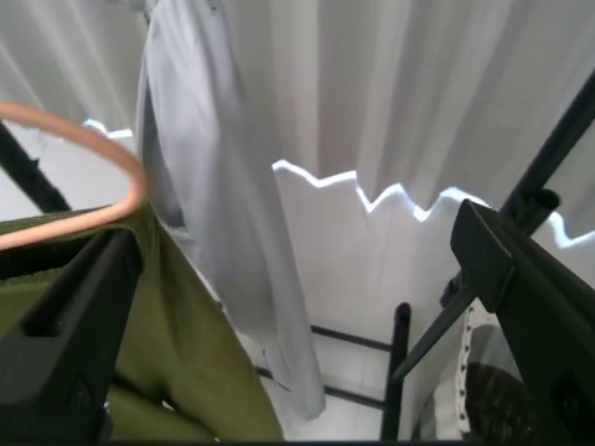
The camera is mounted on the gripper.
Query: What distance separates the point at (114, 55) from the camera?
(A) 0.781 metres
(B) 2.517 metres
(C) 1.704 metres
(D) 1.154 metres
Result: D
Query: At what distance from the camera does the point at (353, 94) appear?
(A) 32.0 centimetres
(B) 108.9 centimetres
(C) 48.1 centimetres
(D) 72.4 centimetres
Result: B
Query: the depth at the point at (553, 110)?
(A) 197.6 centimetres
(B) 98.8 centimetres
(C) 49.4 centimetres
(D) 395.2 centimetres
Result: B
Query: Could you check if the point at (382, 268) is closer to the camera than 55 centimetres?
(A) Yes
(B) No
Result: B
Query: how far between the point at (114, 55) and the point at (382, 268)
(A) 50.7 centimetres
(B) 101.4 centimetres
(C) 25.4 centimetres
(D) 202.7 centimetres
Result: B
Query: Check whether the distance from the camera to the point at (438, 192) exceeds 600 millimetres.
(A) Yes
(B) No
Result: A
